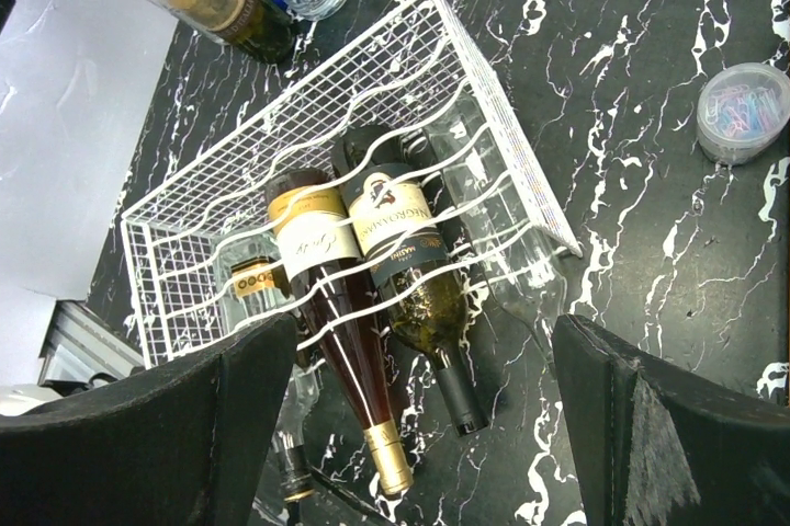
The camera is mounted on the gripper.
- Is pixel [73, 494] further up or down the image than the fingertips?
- Down.
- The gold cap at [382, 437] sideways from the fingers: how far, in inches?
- Left: 2.1 inches.
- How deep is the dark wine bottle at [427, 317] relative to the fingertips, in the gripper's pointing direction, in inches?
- 5.7 inches.
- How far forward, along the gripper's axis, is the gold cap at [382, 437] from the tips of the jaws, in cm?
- 7.8 centimeters.
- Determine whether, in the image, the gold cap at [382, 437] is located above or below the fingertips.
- Below.
